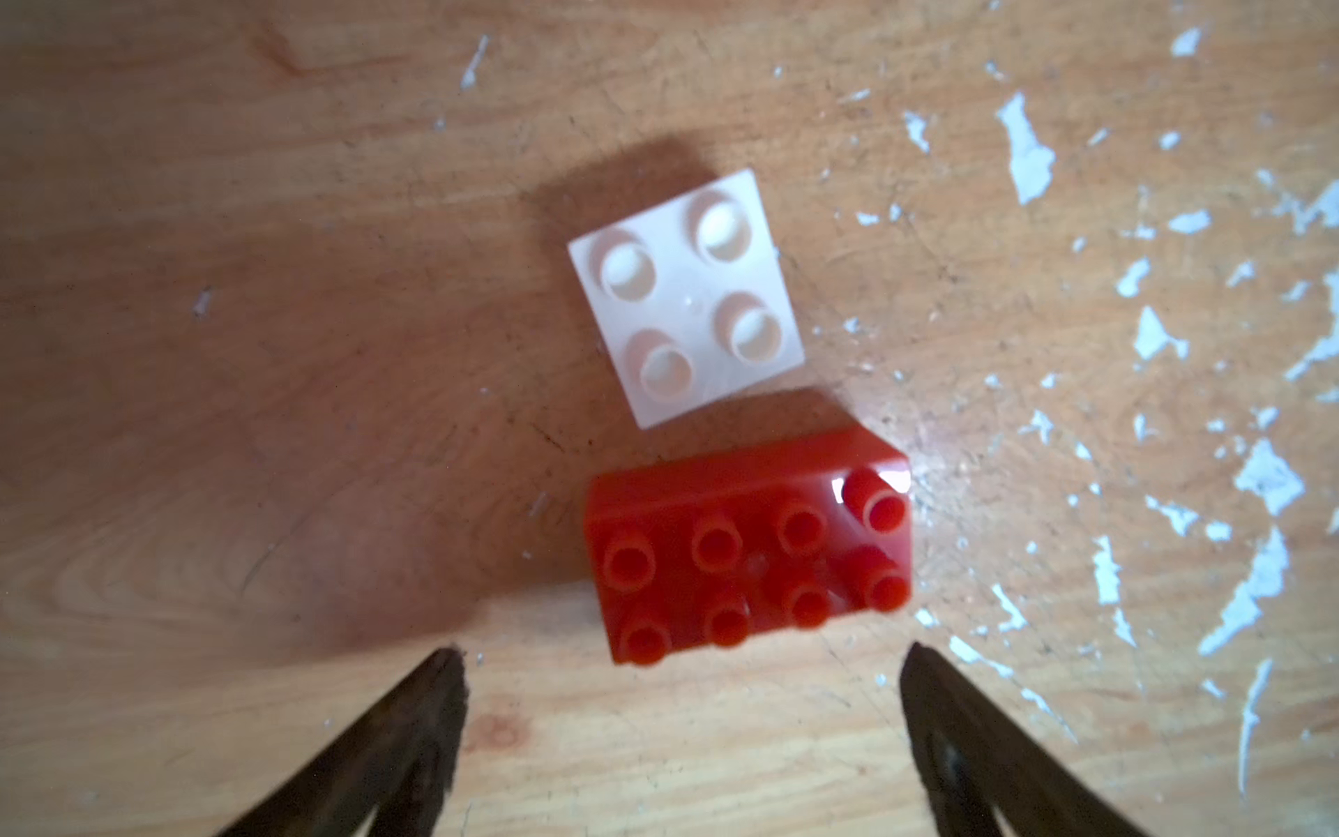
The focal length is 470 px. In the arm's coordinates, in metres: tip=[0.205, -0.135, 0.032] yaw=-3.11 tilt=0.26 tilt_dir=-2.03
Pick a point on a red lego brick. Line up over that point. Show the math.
Red lego brick: at (750, 551)
Spot straight below the gripper: (667, 607)
Error right in the image ≈ 0.014 m
Error up in the image ≈ 0.026 m
Image right, in the arm's axes = (cos(yaw), sin(yaw)) = (cos(-3.11), sin(-3.11)) = (-1.000, -0.032)
Image up, in the arm's axes = (-sin(yaw), cos(yaw)) = (0.032, -1.000)
Move = error right × image right + error up × image up = 0.014 × (-1.000, -0.032) + 0.026 × (0.032, -1.000) = (-0.013, -0.026) m
Goal = tip + move = (0.205, -0.135) + (-0.013, -0.026) = (0.192, -0.161) m
Length of the move = √((-0.013)² + (-0.026)²) = 0.029 m
Lined up already (within 0.02 m)? 0.029 ≥ 0.02, so no
